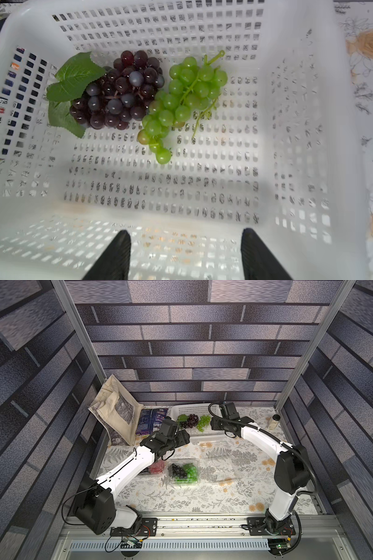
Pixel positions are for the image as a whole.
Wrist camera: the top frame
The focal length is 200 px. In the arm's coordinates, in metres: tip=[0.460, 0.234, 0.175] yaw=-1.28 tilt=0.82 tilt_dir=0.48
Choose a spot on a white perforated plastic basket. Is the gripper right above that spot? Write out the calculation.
White perforated plastic basket: pixel (342, 129)
Where the gripper would land: (210, 217)
Offset right in the image ~ 0.104 m
Offset up in the image ~ 0.062 m
Image right, in the arm's axes = (cos(yaw), sin(yaw)) = (cos(-1.28), sin(-1.28)) = (0.287, -0.958)
Image up, in the arm's axes = (-sin(yaw), cos(yaw)) = (0.958, 0.287)
Move = offset right * image right + offset up * image up = 0.104 * (0.287, -0.958) + 0.062 * (0.958, 0.287) = (0.089, -0.082) m
Goal = tip + move = (0.460, 0.234) + (0.089, -0.082) = (0.549, 0.152) m
Length of the move = sqrt(0.089**2 + (-0.082)**2) = 0.121 m
Lined up (within 0.02 m)? 0.121 >= 0.02, so no
